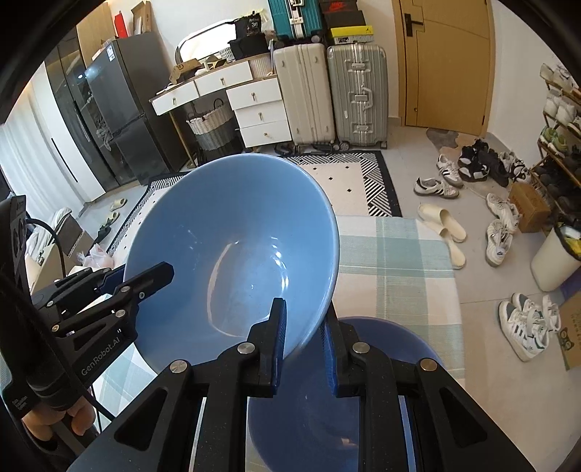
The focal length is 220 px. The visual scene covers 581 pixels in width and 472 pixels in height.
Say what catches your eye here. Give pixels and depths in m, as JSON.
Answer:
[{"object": "bowl", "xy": [232, 247], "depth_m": 0.209}, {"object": "counter", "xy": [396, 261], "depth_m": 0.340}]

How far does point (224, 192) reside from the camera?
19.0cm

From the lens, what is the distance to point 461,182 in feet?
3.541

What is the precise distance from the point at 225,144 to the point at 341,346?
1814 mm

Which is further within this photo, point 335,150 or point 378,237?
point 335,150

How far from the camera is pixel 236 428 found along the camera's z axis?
0.147 ft

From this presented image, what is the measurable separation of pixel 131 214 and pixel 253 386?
2193mm

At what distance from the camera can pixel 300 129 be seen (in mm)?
1409

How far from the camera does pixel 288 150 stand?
154.7 centimetres

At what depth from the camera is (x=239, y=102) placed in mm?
1226

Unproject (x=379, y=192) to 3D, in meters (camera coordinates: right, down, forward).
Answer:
(0.437, -0.334, 1.171)

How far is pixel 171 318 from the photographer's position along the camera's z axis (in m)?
0.162

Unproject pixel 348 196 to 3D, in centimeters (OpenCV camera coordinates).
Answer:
(26.0, -30.5, 118.2)

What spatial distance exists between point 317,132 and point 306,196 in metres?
1.505

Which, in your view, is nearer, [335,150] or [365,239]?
[365,239]

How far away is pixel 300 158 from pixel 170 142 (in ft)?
3.777

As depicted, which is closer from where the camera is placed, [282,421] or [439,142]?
[282,421]

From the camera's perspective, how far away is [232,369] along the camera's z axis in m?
0.066
